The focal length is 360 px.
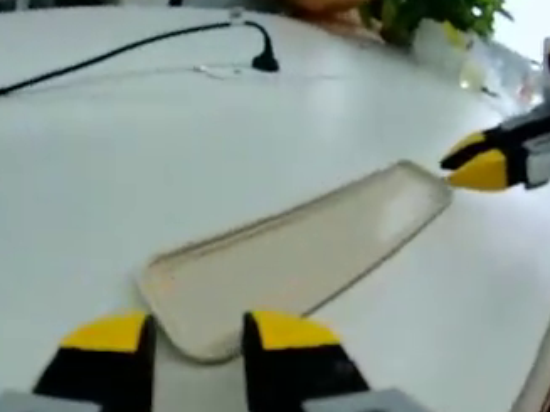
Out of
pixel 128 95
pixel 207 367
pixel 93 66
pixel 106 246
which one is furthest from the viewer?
pixel 93 66

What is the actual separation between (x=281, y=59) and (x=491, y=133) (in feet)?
1.115

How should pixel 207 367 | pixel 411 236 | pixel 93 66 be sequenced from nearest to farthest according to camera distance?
pixel 207 367 < pixel 411 236 < pixel 93 66

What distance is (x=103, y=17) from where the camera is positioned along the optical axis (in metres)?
0.581

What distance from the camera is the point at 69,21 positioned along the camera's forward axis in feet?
1.717

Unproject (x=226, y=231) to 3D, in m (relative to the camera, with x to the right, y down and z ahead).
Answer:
(-0.023, 0.012, 0.169)

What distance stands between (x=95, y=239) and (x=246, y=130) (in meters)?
0.160

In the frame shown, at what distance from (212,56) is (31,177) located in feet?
1.103

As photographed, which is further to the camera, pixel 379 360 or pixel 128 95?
pixel 128 95

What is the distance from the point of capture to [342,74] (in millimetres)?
507

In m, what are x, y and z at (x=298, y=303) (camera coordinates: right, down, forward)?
(0.011, 0.042, 0.149)

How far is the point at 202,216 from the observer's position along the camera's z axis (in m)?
0.179

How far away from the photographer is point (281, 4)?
1.082 metres

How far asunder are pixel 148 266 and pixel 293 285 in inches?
2.54

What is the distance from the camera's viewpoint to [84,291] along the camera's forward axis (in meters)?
0.123

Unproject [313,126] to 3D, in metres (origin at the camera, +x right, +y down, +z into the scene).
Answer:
(0.036, -0.069, 0.309)

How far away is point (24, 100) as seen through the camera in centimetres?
23.2

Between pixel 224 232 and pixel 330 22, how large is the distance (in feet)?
3.607

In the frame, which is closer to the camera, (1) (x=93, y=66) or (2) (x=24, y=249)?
(2) (x=24, y=249)

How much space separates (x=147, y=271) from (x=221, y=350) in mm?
47

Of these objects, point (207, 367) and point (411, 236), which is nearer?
point (207, 367)

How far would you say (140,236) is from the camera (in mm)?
157

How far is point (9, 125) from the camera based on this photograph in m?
0.198
